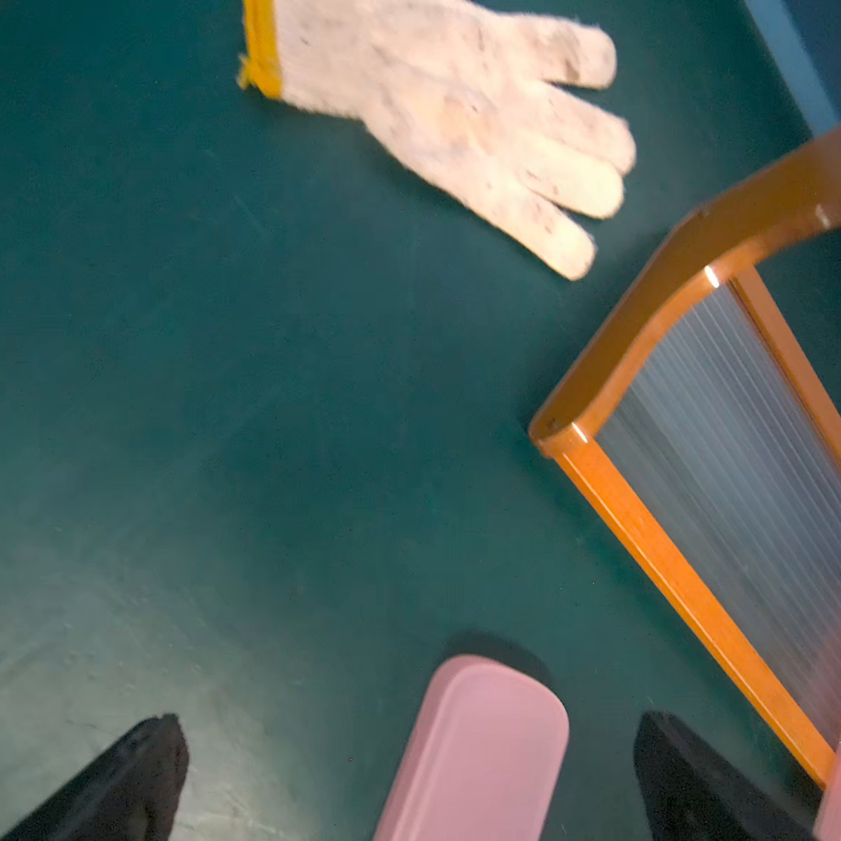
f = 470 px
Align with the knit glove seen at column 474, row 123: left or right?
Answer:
right
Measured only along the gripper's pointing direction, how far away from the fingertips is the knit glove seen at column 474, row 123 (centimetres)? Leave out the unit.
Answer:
21.0
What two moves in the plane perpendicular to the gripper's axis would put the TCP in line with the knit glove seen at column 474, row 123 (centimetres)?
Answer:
right 3.1; up 12.0
